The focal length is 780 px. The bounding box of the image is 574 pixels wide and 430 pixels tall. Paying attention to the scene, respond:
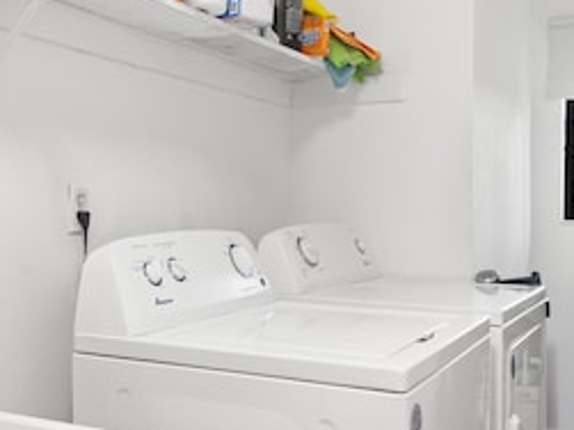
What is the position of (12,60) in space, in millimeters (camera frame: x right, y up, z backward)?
(-592, 334, -1604)

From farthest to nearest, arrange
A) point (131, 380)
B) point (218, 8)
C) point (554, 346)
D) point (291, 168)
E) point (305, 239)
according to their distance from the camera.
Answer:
point (554, 346) > point (291, 168) > point (305, 239) > point (218, 8) > point (131, 380)

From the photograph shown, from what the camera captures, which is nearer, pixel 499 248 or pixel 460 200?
pixel 460 200

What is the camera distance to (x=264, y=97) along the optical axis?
9.25ft

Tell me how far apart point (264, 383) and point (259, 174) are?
4.67 feet

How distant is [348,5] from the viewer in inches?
117

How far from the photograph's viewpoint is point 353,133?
117 inches

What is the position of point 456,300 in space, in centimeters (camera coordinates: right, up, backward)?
(45, -24, -226)

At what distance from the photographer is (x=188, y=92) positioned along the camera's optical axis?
90.6 inches

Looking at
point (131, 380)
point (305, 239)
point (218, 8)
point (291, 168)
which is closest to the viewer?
point (131, 380)

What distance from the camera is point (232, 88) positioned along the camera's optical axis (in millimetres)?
2561

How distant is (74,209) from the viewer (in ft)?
5.85

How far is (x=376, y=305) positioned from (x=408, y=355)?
2.02ft

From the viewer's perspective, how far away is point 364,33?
9.71 ft

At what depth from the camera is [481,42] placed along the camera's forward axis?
296 centimetres

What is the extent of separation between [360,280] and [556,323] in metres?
2.14

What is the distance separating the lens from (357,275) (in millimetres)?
2672

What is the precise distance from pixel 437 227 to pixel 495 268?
1.66 feet

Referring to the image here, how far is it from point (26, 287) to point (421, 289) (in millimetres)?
1328

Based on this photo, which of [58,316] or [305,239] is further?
[305,239]

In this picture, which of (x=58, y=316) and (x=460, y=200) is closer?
(x=58, y=316)

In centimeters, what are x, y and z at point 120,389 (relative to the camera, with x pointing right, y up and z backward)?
(-34, -36, -155)

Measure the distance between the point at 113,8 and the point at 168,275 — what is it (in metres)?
0.62
